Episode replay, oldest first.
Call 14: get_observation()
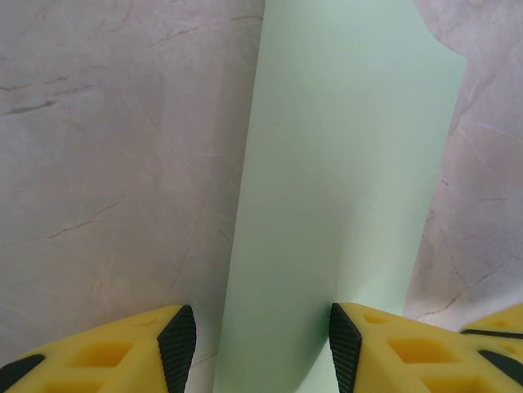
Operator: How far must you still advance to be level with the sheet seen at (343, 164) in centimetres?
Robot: approximately 2.9 centimetres
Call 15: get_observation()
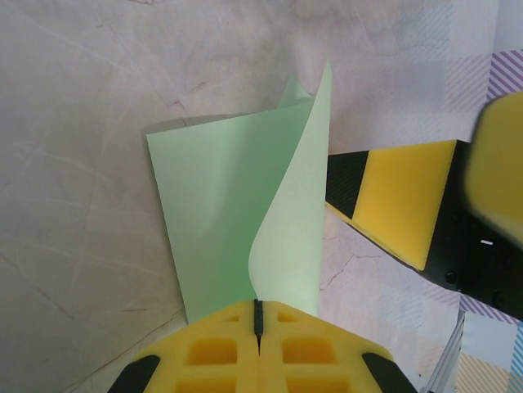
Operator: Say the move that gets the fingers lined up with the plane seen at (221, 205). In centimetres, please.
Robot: 1.1 centimetres to the left, 2.7 centimetres up
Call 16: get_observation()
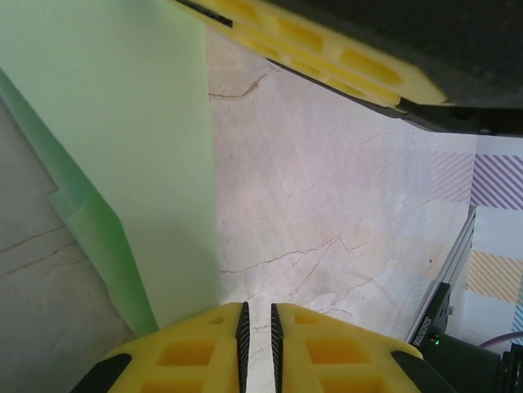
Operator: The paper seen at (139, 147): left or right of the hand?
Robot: left
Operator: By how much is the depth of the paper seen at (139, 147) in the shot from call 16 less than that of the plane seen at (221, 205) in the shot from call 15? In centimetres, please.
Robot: 2.6 centimetres
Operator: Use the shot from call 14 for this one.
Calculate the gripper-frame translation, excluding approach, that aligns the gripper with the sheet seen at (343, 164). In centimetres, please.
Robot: 2.7 centimetres to the right, 3.7 centimetres up
